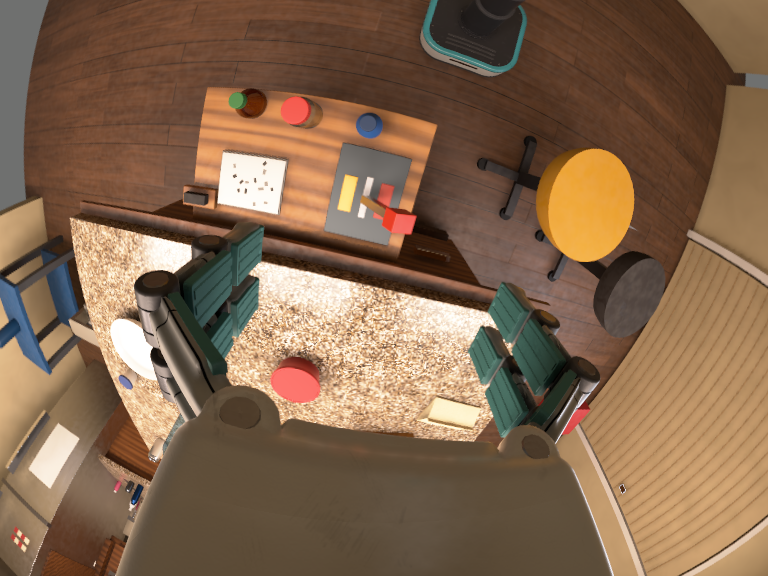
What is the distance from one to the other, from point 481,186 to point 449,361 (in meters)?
1.081

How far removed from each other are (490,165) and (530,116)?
396mm

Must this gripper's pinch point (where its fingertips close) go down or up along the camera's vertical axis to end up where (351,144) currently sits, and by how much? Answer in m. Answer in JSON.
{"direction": "up", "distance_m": 0.340}

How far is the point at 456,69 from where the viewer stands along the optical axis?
3.961 ft

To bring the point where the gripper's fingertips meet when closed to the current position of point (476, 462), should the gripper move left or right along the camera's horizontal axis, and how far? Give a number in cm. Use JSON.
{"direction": "right", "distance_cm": 2.1}

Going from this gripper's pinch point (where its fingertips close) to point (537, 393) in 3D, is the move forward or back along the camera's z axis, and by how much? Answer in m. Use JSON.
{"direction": "back", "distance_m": 0.049}

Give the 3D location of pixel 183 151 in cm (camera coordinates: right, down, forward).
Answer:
(-117.9, -80.3, 135.5)

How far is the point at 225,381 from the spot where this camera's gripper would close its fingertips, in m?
0.098

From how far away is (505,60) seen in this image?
3.337 feet

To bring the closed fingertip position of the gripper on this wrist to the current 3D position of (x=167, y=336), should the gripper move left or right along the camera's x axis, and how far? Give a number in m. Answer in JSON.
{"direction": "left", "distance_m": 0.051}

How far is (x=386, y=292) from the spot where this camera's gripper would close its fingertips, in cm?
56.1

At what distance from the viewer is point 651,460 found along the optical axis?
143.6 cm

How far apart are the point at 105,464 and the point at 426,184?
3536 millimetres

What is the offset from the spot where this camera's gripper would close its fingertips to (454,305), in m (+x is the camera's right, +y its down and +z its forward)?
(0.179, 0.040, 0.580)

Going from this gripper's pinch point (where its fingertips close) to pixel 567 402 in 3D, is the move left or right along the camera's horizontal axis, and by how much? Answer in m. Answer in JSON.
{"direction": "right", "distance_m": 0.058}

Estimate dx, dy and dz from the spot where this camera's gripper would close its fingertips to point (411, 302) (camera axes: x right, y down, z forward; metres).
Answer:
(0.070, 0.032, 0.575)

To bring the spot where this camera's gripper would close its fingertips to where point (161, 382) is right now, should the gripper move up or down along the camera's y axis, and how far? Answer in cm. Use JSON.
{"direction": "down", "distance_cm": 2.9}

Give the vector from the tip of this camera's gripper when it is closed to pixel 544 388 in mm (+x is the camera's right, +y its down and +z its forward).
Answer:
(65, 35, -50)

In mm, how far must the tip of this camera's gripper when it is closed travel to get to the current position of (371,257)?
643

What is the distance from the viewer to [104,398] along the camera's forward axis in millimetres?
1894
